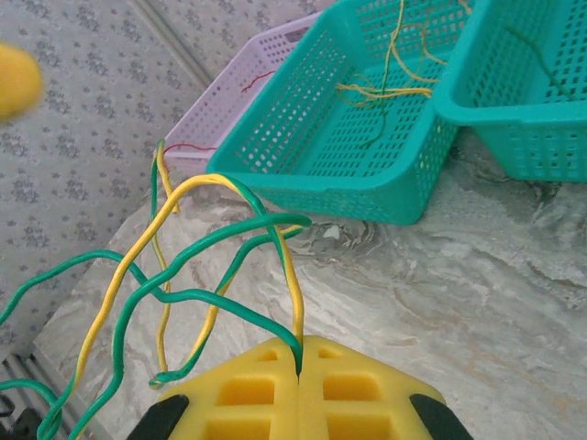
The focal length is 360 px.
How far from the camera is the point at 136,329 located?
0.49m

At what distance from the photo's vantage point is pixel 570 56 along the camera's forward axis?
35.3 cm

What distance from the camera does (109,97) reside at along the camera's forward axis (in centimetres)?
76.0

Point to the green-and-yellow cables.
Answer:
(188,295)

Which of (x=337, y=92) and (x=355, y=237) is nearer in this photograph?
(x=355, y=237)

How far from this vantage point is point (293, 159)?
0.49 m

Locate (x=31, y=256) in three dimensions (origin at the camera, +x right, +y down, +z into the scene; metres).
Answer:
(-0.501, 0.068, 0.675)

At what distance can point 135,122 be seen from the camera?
2.640 feet

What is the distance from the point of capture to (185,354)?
40.8cm

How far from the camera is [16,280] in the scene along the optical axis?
25.97 inches

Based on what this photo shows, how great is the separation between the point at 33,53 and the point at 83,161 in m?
0.21

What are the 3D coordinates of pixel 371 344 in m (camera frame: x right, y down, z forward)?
(0.064, 0.103, 0.298)

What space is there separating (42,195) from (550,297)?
0.80 metres

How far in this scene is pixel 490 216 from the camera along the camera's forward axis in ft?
1.01

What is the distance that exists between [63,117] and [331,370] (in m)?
0.81

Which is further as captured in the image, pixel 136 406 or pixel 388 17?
pixel 388 17

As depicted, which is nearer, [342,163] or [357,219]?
[357,219]

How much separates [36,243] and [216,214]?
39.8 centimetres
